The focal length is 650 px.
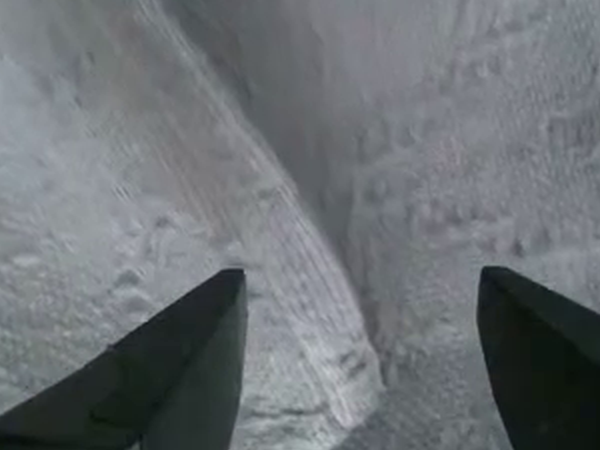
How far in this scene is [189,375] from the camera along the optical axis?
0.232 ft

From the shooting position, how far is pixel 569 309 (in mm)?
87

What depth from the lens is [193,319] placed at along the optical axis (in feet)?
0.273

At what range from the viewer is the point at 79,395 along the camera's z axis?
65mm

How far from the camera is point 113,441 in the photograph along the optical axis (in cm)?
5.6

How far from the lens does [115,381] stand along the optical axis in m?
0.067

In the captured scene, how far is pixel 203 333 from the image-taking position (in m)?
0.079

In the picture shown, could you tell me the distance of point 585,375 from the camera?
0.243ft

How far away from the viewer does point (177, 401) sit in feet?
0.220
